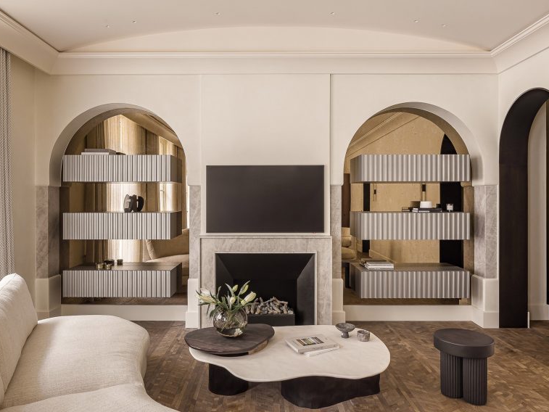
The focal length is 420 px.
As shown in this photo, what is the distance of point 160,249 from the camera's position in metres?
7.38

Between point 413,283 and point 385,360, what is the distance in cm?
201

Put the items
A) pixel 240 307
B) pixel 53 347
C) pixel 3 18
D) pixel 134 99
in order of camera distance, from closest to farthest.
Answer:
pixel 53 347, pixel 240 307, pixel 3 18, pixel 134 99

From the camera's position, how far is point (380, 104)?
4.53 meters

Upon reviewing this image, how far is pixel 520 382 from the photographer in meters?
3.16

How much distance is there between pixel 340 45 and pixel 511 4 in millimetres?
1581

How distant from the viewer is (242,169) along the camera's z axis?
172 inches

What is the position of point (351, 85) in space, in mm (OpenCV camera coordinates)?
(823, -1294, 4511)

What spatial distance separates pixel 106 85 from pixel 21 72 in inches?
32.3

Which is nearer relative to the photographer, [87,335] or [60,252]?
[87,335]

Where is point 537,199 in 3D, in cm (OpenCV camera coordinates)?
(291, -7, 471)

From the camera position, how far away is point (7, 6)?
3.37 meters

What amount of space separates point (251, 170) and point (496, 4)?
259 centimetres

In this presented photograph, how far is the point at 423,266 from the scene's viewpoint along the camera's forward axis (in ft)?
16.3

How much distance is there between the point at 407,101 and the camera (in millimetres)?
4540

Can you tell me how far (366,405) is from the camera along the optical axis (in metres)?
2.78

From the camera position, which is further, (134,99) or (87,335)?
(134,99)

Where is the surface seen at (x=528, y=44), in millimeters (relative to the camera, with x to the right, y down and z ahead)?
(2357, -1499, 3947)

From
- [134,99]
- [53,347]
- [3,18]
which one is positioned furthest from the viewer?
[134,99]

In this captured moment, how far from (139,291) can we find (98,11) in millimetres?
2773

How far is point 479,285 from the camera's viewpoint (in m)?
4.57

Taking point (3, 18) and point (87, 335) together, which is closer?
point (87, 335)

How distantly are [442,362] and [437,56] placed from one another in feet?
10.0
